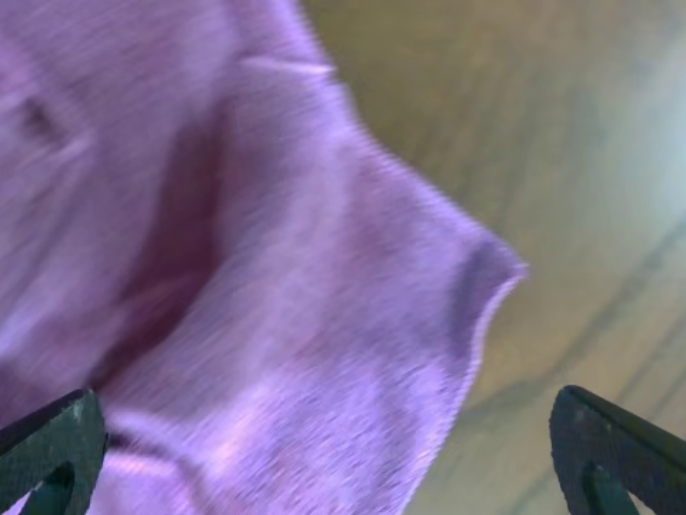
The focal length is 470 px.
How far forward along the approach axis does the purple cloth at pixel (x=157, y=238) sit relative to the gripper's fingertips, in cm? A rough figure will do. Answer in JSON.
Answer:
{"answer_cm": 8}
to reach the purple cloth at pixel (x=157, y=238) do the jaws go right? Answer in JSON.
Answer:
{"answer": false}
